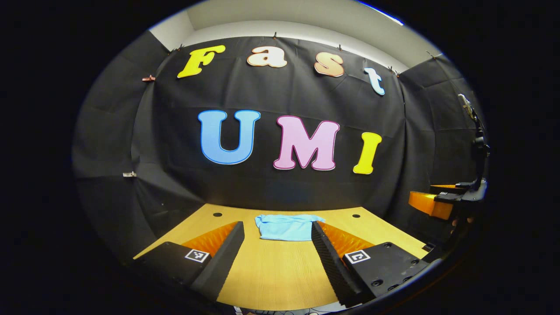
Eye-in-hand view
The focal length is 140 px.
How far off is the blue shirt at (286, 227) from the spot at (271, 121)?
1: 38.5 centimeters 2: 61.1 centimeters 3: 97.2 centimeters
2
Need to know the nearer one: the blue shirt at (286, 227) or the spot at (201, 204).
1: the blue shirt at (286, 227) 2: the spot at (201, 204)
1
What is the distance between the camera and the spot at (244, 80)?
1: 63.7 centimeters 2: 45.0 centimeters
1
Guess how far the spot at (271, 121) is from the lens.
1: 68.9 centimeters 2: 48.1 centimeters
1
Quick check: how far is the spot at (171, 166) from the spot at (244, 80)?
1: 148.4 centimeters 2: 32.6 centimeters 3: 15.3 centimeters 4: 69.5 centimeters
4
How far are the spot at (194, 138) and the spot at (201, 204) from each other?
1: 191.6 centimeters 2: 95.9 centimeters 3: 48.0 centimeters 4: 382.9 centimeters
3
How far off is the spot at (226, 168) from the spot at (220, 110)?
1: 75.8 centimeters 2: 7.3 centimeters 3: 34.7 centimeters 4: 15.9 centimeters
3
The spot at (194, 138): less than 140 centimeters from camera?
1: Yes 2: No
1
